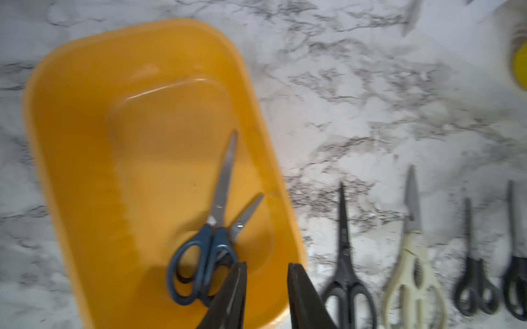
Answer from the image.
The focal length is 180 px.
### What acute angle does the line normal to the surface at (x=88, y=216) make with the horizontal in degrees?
1

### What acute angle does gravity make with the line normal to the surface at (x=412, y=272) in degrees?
12

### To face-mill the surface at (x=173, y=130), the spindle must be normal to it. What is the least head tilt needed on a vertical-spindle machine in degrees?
0

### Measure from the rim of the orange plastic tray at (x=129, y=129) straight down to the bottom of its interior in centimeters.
5.7

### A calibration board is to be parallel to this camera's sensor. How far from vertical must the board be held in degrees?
81

